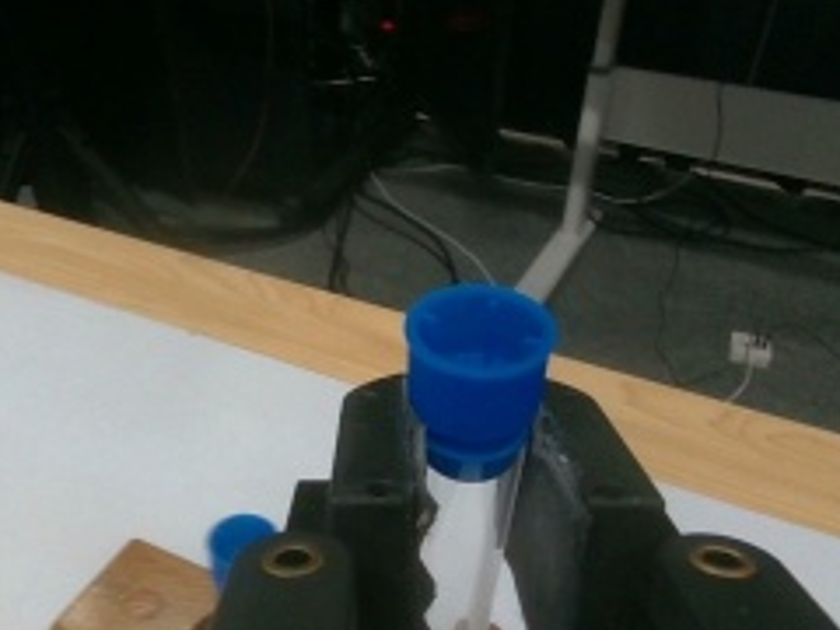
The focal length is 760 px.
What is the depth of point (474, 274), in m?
1.666
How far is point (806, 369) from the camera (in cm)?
142.0
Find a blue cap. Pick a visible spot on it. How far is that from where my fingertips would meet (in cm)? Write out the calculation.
Where the fingertips would meet: pixel (447, 446), depth ≈ 11.2 cm
Blue cap: pixel (477, 327), depth ≈ 7.4 cm
Forward = object depth − fingertip depth = 7.4 − 11.2 = -3.8 cm
Right of the fingertips ≈ 0.0 cm
Down from the fingertips ≈ -1.4 cm
Distance = √(forward² + right² + down²) = √((-3.8)² + 0.0² + (-1.4)²) = 4.0 cm
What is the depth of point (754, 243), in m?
1.755
